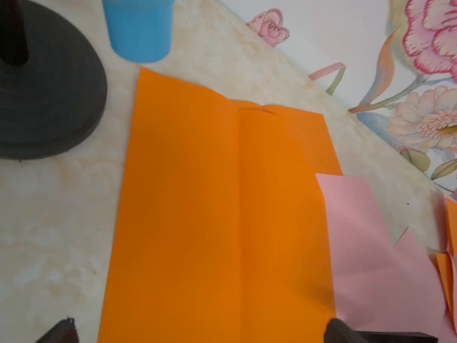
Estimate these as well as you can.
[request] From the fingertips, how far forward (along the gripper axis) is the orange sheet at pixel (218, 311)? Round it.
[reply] 6cm
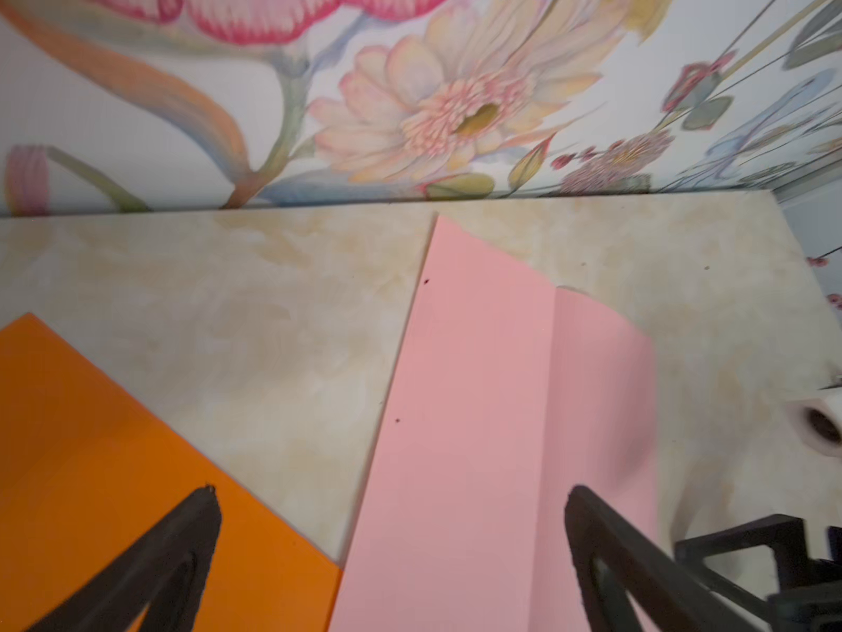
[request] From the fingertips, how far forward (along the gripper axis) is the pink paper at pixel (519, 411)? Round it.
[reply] 10cm
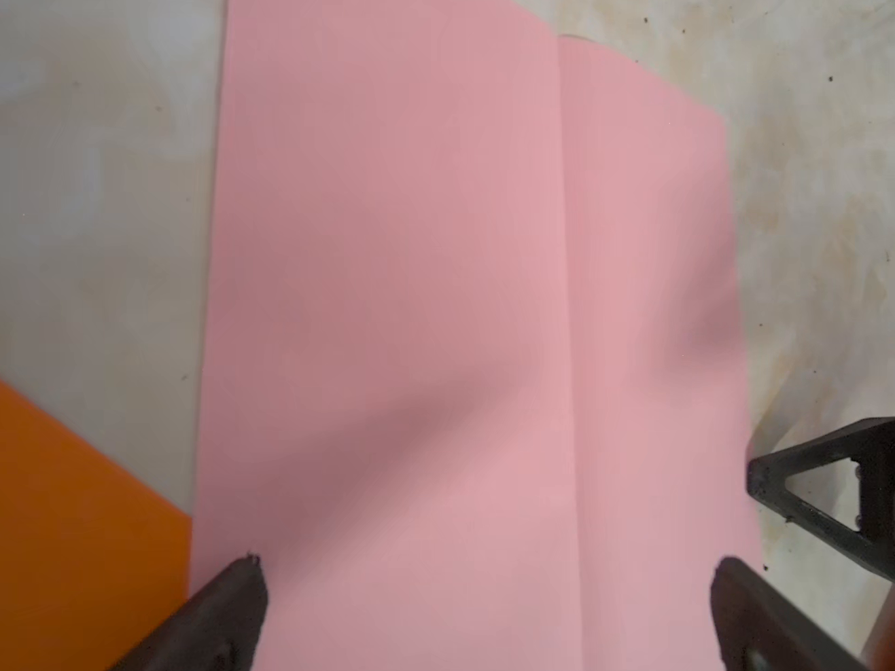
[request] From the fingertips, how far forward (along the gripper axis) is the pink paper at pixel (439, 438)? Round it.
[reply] 4cm
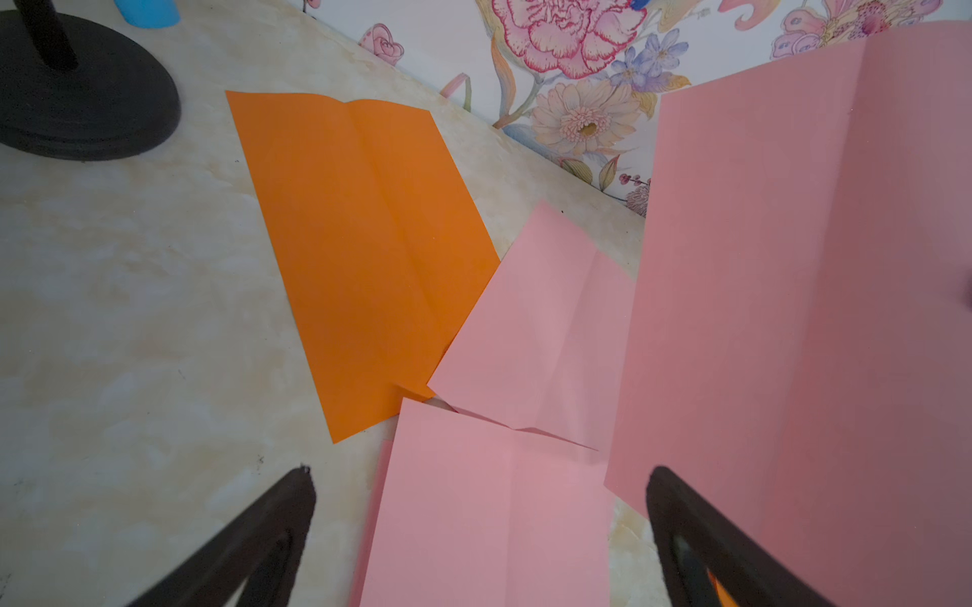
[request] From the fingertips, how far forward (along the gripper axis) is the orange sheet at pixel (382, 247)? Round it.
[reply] 23cm
